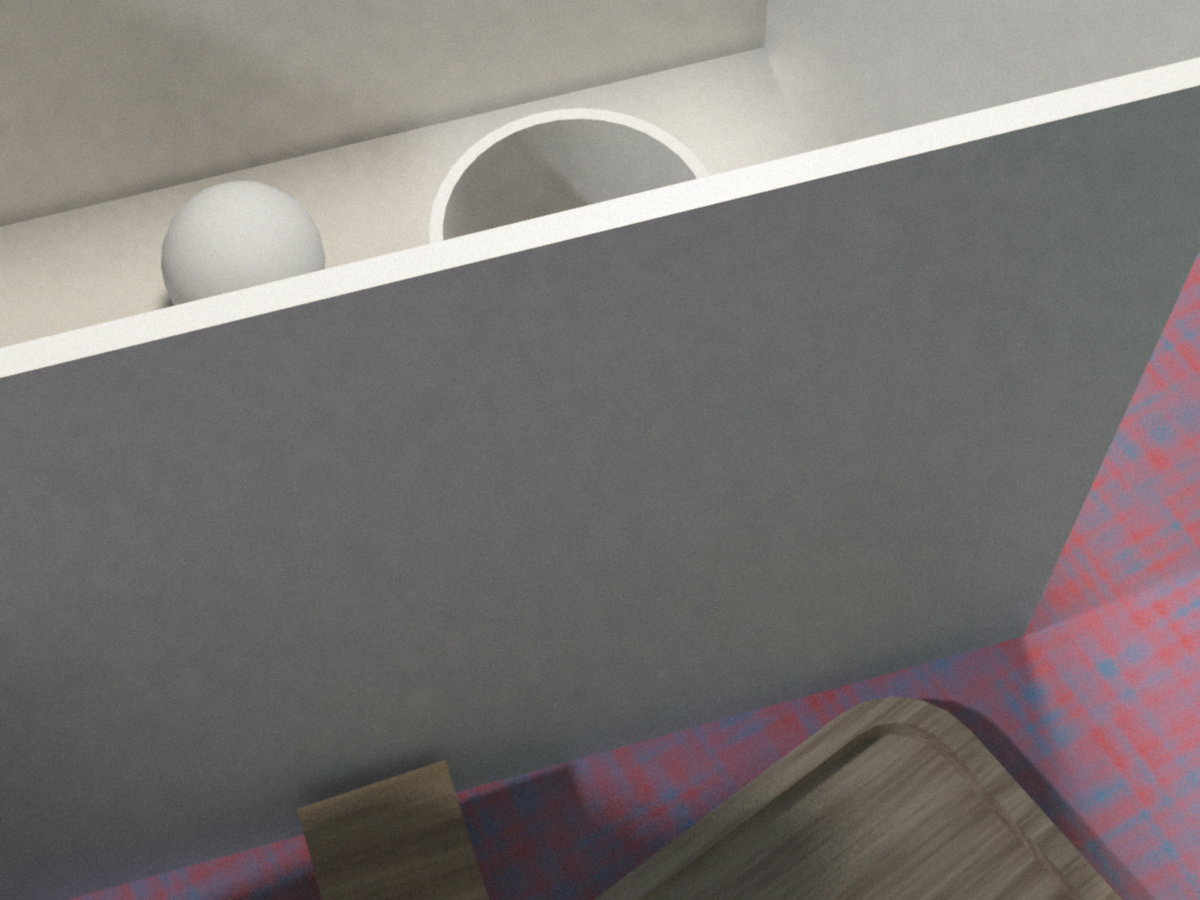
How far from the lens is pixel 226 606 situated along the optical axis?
33.8 centimetres

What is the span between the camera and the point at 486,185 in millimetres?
458

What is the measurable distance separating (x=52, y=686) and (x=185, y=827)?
92 millimetres

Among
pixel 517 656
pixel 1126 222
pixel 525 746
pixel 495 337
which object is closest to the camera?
pixel 495 337

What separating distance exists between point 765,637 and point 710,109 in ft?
0.62

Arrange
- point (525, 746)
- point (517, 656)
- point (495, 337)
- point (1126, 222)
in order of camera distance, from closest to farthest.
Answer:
1. point (495, 337)
2. point (1126, 222)
3. point (517, 656)
4. point (525, 746)

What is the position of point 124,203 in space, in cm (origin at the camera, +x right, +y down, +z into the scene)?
(-13.5, -7.0, 53.8)

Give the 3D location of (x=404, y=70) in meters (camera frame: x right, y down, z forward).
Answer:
(-0.054, -0.105, 0.525)

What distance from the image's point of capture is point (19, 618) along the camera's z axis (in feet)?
1.05

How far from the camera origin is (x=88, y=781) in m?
0.39

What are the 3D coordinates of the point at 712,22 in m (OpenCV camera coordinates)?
(0.032, -0.123, 0.544)

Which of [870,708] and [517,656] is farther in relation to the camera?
[870,708]

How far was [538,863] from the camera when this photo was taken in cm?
44.9

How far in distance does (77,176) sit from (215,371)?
0.28 metres

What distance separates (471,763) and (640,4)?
0.22 meters

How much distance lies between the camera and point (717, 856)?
44.6 centimetres

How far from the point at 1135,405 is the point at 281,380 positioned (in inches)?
11.58

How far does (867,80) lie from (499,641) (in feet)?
0.58

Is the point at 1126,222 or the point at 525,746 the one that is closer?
the point at 1126,222

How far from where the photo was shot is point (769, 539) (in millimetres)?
378

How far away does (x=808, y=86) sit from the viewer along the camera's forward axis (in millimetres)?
522

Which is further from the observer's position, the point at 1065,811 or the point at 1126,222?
the point at 1065,811

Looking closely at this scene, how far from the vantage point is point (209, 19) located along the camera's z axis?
1.599 feet
